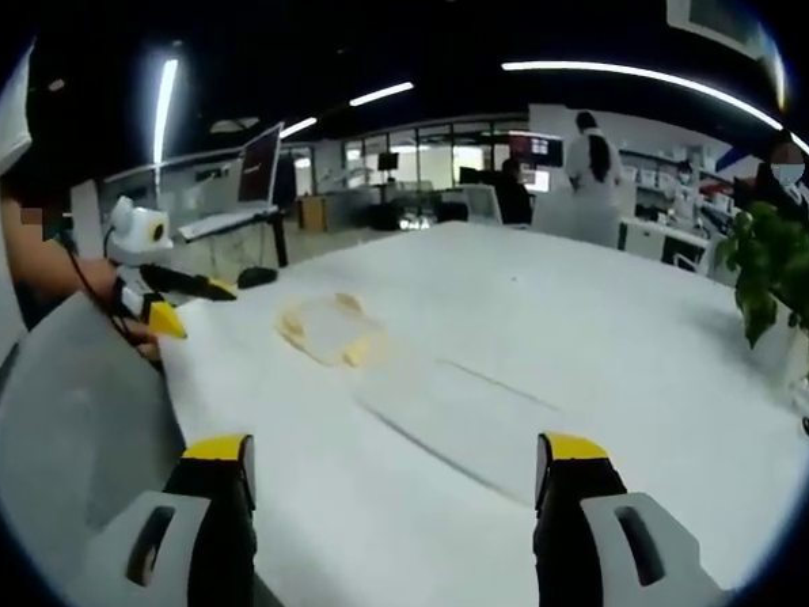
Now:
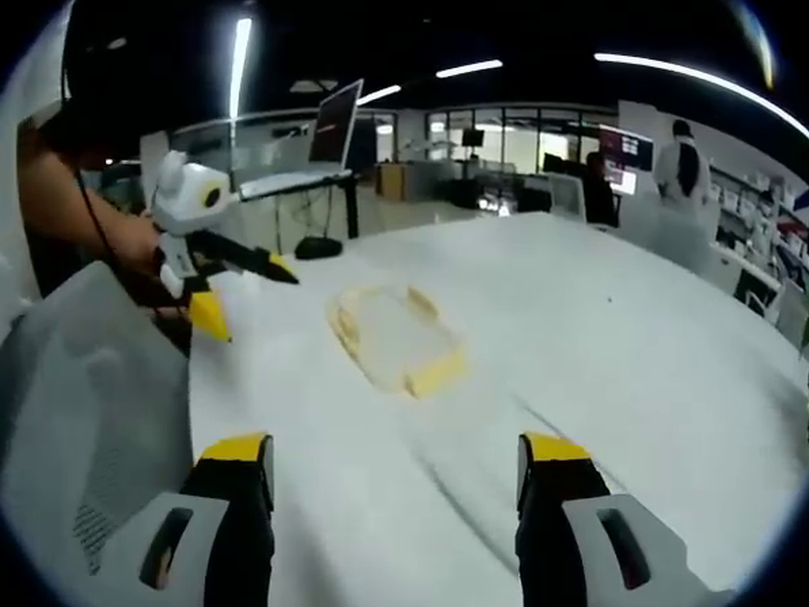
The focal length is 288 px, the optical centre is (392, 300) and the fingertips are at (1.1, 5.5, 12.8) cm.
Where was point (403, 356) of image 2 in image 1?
[341, 341]
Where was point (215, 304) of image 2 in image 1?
[171, 311]
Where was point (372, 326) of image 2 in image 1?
[312, 324]
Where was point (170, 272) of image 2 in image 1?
[130, 292]
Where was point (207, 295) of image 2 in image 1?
[163, 304]
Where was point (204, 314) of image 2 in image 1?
[163, 319]
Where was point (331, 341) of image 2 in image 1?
[278, 340]
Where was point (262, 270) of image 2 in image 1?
[205, 294]
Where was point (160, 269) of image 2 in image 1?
[121, 292]
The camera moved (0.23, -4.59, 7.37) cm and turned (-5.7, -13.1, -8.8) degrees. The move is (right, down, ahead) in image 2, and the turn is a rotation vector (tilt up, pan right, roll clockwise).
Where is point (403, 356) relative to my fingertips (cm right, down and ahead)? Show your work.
Match in image 1: (341, 341)
Lens distortion: small
With the camera's turn undone = (341, 341) rotated by (5.7, 13.1, 8.8) degrees = (404, 309)
Shift in y = 309 - 356 = -47 px
Pixels from centre = 309 - 300 = 9 px
Depth = (focal length * move down - pixels from centre * move ahead) / shift = (288 * (-4.59) - 9 * 7.37) / (-47) = (-1321.92 - 66.33) / (-47) = -1388.25 / (-47) = 29.5 cm
Right of the camera = (x - centre x) * depth / focal length = (403 - 392) * 29.5 / 288 = 1.1 cm
Down from the camera = (y - centre y) * depth / focal length = (356 - 300) * 29.5 / 288 = 5.7 cm
From the fingertips = (right, down, depth) - fingertips = (1.1, 5.7, 29.5) - (1.1, 5.5, 12.8) = (0.0, 0.2, 16.7) cm
Would the fingertips close on that exact spot? no
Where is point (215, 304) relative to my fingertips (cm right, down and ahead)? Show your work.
Match in image 1: (171, 311)
Lens distortion: too large to triangulate
Depth ≈ 21.6 cm
Right of the camera ≈ -15.4 cm
Down from the camera ≈ 0.3 cm
From the fingertips = (right, down, depth) - fingertips = (-15.4, 0.3, 21.6) - (1.1, 5.5, 12.8) = (-16.5, -5.2, 8.8) cm
Would the fingertips close on that exact spot? no
